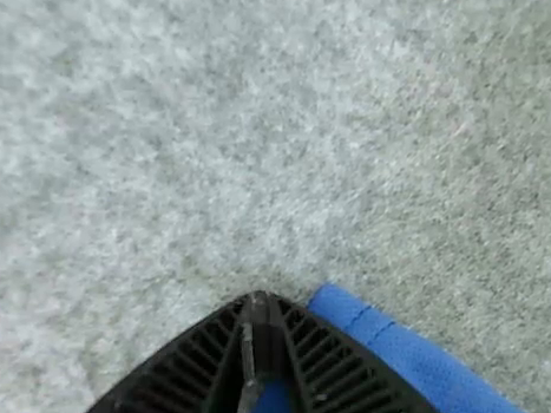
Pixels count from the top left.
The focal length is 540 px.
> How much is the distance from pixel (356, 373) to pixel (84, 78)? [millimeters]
75
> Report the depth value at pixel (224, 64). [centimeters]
11.0
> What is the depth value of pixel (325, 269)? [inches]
4.8
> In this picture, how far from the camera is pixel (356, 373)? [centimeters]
9.3
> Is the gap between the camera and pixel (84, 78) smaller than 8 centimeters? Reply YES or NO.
NO
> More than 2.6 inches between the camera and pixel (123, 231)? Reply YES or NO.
YES
